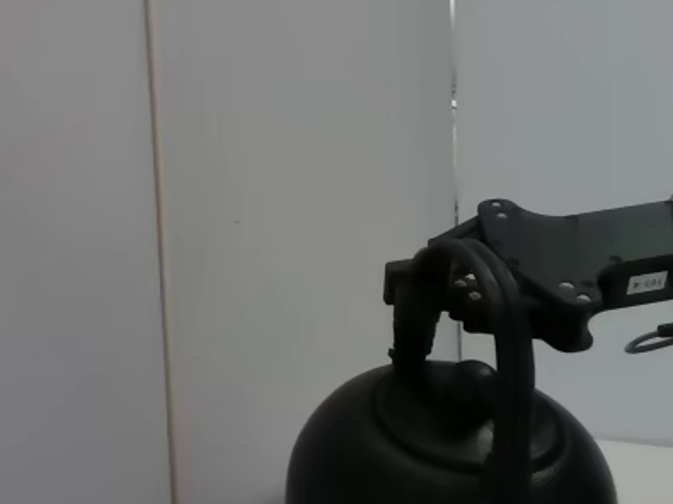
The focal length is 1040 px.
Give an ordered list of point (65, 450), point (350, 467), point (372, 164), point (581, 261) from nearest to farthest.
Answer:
point (350, 467) → point (581, 261) → point (65, 450) → point (372, 164)

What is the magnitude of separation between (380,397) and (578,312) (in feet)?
0.26

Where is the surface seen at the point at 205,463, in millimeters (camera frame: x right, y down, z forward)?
(-88, 143, 690)

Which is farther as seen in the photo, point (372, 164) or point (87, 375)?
point (372, 164)

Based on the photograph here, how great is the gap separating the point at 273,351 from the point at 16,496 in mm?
244

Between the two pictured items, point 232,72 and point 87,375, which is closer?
point 87,375

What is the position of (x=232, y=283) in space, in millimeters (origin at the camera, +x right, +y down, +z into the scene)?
(-72, 22, 715)

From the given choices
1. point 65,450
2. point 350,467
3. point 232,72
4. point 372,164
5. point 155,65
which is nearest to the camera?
point 350,467

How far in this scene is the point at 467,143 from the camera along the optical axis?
98.6 cm

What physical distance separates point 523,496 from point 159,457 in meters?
0.35

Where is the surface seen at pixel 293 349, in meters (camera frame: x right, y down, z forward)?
(-0.032, 0.073, 0.774)

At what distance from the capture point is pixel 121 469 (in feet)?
2.05

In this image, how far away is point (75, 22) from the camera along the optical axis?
59.9 cm

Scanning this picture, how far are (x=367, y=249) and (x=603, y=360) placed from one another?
0.24 m

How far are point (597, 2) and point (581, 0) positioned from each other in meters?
0.01

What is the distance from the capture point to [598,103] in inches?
36.13

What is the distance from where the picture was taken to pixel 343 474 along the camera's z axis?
1.220ft

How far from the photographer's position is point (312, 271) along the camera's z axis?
2.610 feet

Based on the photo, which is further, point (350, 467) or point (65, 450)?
point (65, 450)

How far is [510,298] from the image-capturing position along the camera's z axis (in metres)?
0.36

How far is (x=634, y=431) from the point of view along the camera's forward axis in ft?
3.06

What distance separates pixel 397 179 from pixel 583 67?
185mm

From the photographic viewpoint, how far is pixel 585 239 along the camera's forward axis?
417 millimetres
